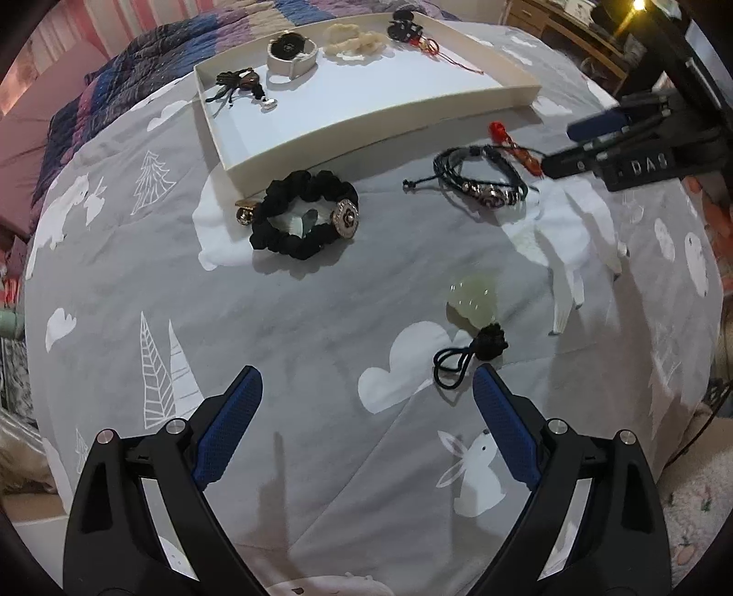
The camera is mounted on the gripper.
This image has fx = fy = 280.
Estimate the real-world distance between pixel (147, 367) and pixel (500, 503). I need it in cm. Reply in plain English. It's about 24.4 cm.
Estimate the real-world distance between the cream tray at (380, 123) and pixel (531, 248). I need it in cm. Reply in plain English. It's about 14.1 cm.
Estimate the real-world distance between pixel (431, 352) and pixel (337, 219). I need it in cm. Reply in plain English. It's about 9.3 cm.
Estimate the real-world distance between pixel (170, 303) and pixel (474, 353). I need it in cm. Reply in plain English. It's about 19.1 cm.
